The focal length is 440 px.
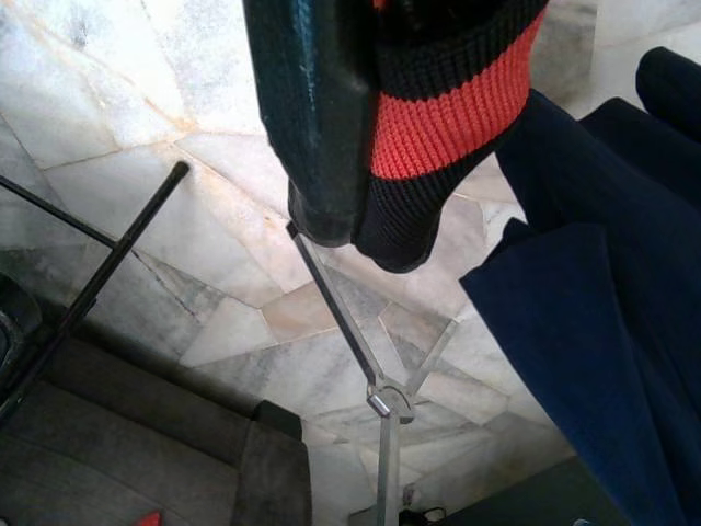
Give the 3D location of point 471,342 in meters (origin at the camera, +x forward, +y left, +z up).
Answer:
(0.966, -0.261, -0.160)

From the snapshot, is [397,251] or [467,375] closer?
[397,251]

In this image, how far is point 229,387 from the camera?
3.573ft

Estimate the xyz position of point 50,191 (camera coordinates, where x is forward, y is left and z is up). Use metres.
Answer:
(0.796, 0.542, 0.140)

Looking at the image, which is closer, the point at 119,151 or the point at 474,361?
the point at 119,151

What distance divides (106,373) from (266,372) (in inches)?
13.26

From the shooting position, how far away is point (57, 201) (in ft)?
2.648

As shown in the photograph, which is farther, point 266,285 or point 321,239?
point 266,285

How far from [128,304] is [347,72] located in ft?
3.296

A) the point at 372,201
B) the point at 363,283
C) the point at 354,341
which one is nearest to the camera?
the point at 372,201

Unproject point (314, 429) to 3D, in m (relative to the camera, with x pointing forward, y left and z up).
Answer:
(1.181, 0.098, -0.427)

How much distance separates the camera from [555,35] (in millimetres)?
616

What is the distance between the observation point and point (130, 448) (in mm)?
783

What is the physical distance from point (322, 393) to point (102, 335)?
0.525 m

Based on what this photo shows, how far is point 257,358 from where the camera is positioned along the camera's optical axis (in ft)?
3.368

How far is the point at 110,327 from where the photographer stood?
980 millimetres

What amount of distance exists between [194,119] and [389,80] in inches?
28.77

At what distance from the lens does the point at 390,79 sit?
6.0cm

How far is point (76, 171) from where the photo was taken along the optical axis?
2.537ft

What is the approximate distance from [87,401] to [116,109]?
1.689 feet

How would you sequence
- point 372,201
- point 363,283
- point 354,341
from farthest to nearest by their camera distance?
point 363,283 → point 354,341 → point 372,201

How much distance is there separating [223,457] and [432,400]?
49.7 centimetres

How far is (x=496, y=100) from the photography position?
0.199 feet
